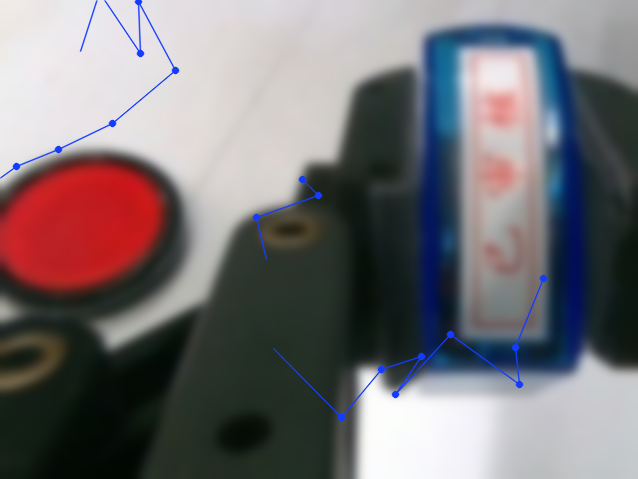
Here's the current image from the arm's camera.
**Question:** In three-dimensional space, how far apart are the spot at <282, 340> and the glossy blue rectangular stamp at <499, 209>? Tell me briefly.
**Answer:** roughly 4.2 cm

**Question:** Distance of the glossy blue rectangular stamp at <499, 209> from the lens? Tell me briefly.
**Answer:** About 9.4 cm from the camera.

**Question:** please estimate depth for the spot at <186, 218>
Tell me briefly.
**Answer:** Depth: 28.3 cm.

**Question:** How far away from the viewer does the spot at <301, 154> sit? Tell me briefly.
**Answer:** 30.0 cm.

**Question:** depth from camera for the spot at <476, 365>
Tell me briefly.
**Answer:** Looks like 9.7 cm.

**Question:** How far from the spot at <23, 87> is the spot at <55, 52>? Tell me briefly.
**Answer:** Close to 2.5 cm.

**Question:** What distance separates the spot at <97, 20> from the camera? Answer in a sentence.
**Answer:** I'd say 34.9 cm.

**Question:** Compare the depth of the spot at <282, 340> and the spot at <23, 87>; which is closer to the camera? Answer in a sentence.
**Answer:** That would be the spot at <282, 340>.

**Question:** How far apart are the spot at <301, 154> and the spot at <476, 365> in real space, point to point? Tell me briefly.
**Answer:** Around 21.2 cm, point to point.

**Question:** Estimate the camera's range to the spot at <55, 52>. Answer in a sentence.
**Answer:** The camera is 33.7 cm from the spot at <55, 52>.

